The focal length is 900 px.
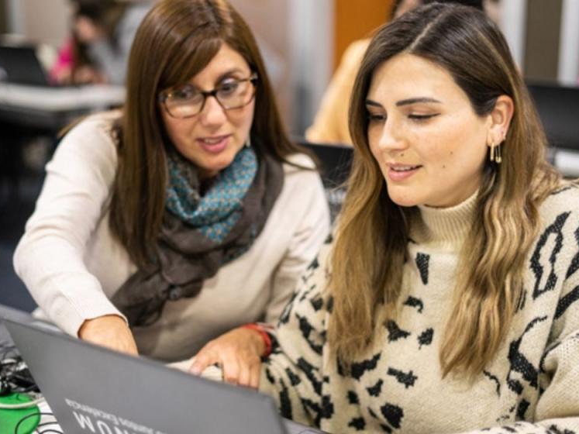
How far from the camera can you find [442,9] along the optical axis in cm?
131

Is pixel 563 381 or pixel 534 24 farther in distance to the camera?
pixel 534 24

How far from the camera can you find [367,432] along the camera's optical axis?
147cm

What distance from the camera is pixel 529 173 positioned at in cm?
132

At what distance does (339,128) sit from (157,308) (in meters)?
1.61

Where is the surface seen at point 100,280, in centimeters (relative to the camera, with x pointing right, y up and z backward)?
(-37, -12, -175)

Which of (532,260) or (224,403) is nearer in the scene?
(224,403)

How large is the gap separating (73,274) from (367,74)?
583 mm

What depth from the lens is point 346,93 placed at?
124 inches

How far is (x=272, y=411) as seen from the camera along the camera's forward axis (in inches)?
32.1

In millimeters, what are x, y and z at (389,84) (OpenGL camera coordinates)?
(143, 191, -1296)

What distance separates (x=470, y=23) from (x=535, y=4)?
12.3 ft

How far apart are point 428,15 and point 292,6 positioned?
14.3 feet

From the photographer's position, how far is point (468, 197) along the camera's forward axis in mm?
1349

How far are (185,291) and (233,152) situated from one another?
29cm

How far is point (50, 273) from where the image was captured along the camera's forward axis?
59.1 inches

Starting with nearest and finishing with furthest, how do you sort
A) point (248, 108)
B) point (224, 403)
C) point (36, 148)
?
point (224, 403) → point (248, 108) → point (36, 148)

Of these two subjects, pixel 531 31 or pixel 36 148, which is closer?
pixel 531 31

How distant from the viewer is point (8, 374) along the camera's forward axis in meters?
1.45

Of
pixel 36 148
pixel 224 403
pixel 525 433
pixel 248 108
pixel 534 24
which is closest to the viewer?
pixel 224 403

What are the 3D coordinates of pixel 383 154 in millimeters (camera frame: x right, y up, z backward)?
(137, 91, -1317)

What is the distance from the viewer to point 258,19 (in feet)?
18.6

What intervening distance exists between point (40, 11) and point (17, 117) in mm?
3037
